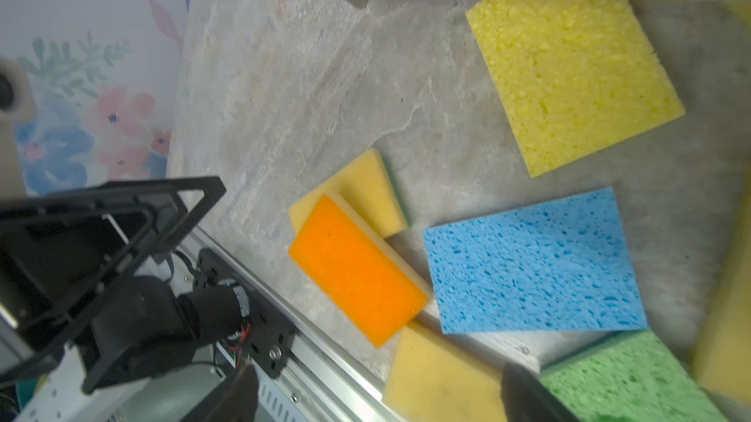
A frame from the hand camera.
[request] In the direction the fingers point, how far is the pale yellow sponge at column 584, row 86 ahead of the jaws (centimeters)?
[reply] about 12.5 cm
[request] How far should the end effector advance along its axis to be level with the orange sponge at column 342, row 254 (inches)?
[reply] about 5.3 in
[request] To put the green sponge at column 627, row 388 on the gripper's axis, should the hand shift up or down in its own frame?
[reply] down
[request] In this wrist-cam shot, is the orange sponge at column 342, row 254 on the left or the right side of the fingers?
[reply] left
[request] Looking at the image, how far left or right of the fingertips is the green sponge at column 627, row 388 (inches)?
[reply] 5.5 in to the right
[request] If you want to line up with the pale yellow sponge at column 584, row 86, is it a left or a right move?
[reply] right
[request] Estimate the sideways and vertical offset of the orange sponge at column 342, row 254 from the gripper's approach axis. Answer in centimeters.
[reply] 3.5 cm to the left, then 4.3 cm down
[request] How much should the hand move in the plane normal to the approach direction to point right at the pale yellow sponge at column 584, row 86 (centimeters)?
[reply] 11.9 cm to the right, then 7.7 cm up
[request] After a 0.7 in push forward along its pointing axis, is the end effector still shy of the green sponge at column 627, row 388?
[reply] yes
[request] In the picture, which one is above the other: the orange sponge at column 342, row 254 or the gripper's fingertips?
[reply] the orange sponge at column 342, row 254
